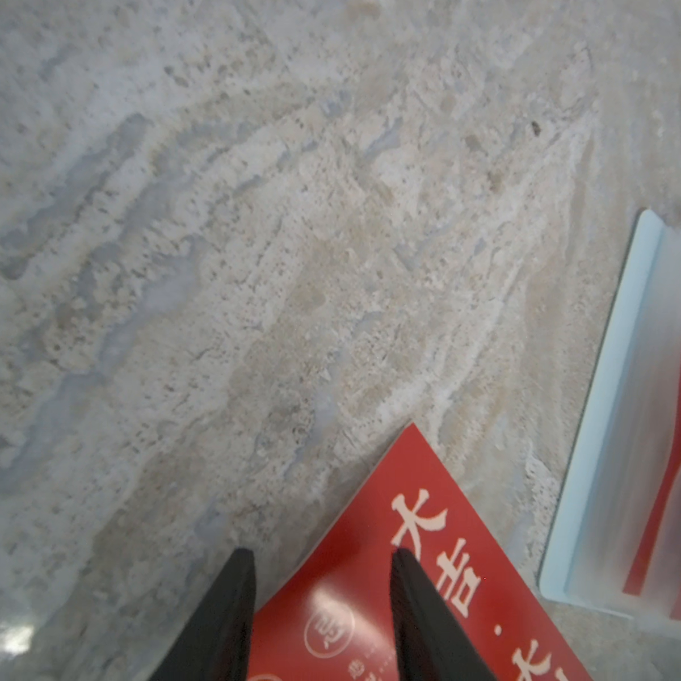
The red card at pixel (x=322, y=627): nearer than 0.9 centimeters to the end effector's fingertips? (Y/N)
N
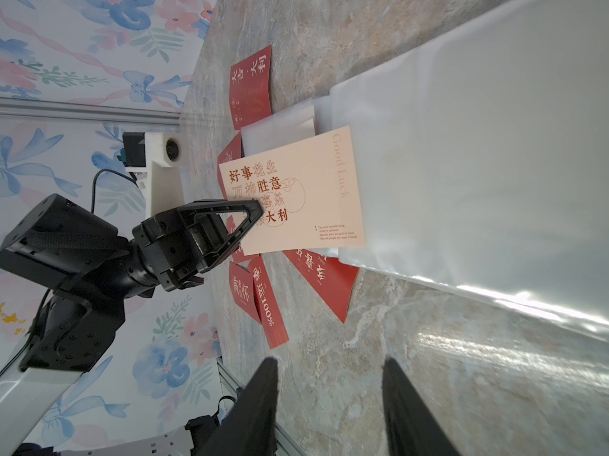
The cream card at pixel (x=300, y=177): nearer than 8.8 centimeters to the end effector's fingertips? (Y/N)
N
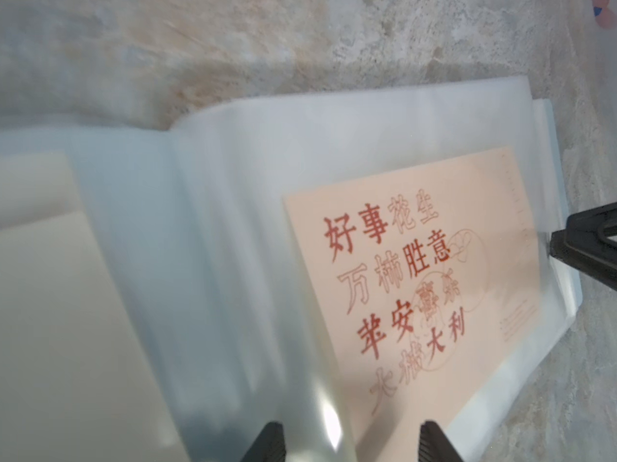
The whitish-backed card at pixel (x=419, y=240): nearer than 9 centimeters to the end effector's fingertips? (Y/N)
Y
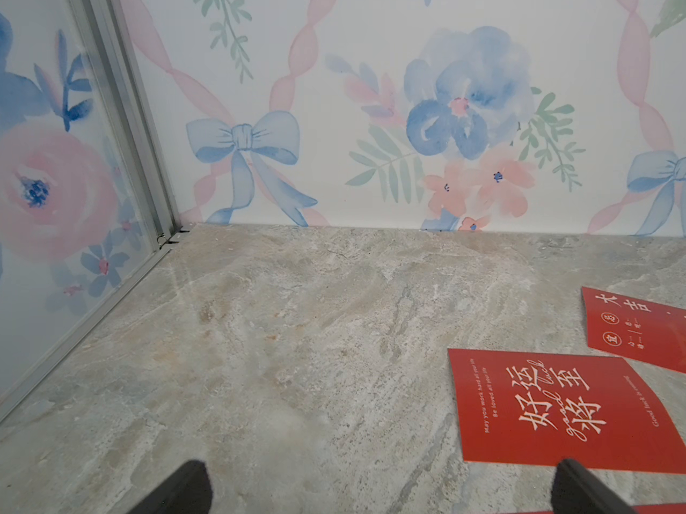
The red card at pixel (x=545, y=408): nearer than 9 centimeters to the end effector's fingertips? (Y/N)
N
